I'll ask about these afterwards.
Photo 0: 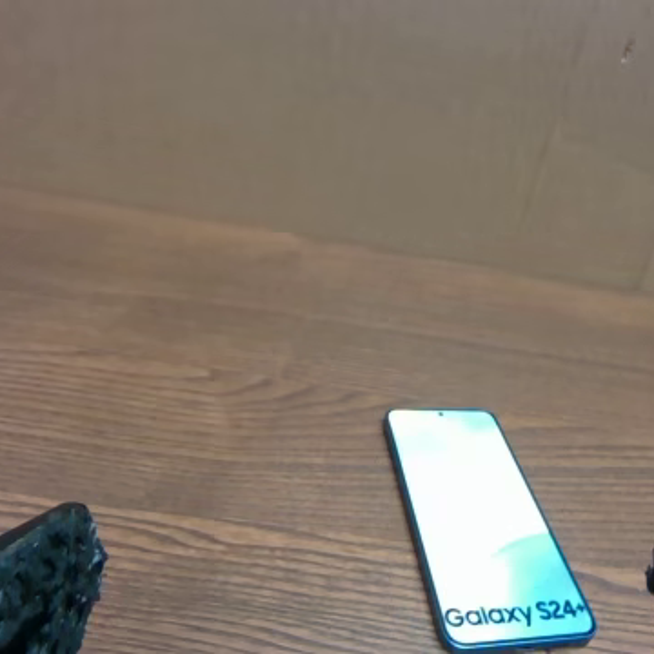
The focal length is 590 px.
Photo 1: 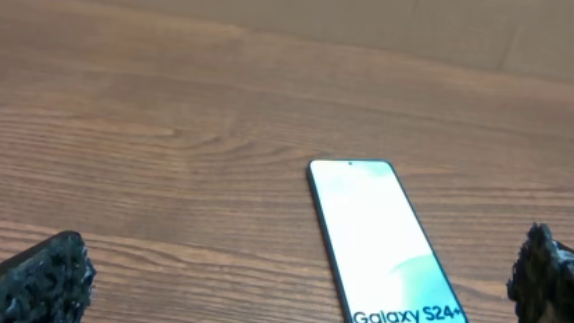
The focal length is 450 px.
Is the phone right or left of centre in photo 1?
Right.
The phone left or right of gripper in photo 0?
Right.
